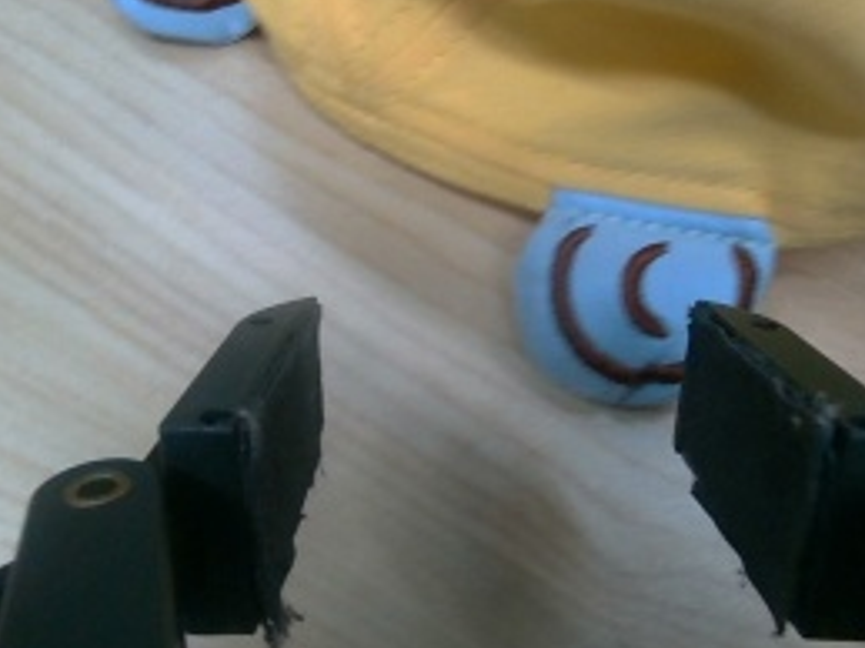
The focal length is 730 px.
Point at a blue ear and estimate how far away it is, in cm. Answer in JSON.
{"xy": [626, 262], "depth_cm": 12.7}
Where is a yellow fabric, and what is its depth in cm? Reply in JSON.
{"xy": [823, 78], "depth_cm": 11.0}
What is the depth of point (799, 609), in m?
0.073
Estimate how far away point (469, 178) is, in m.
0.145
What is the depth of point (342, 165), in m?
0.154
